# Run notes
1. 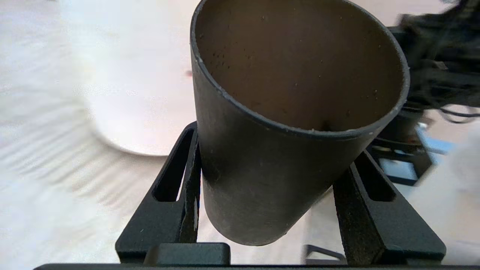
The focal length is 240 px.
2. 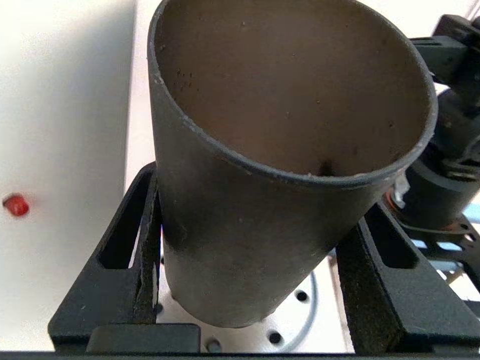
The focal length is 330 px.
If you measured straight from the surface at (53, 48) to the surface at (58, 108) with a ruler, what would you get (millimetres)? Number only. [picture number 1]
224
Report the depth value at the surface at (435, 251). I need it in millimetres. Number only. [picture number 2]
401
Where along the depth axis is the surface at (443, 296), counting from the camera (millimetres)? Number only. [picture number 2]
108
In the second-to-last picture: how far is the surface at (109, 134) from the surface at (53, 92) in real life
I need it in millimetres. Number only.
172
